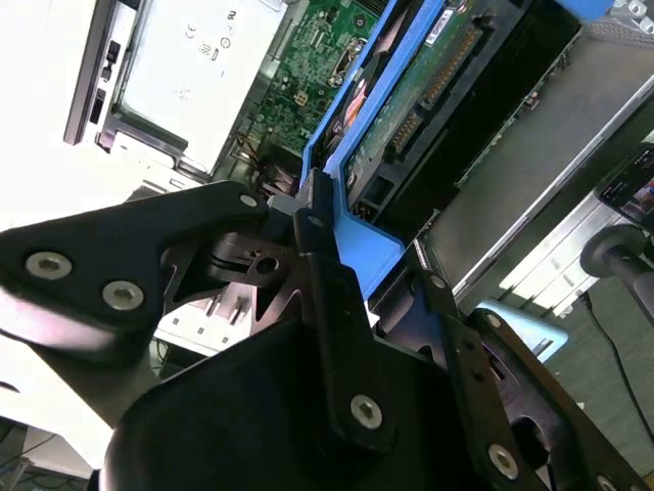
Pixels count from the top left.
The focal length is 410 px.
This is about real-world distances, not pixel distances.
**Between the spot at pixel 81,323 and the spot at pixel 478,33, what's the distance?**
12.0 cm

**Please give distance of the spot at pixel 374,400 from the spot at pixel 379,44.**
18.9 cm

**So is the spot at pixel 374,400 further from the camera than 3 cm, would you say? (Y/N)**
Y

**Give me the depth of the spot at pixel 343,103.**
22.2 cm

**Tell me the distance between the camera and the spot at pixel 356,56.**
39.4 cm

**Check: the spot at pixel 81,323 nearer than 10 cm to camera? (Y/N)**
Y

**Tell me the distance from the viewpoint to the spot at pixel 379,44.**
20.6 cm

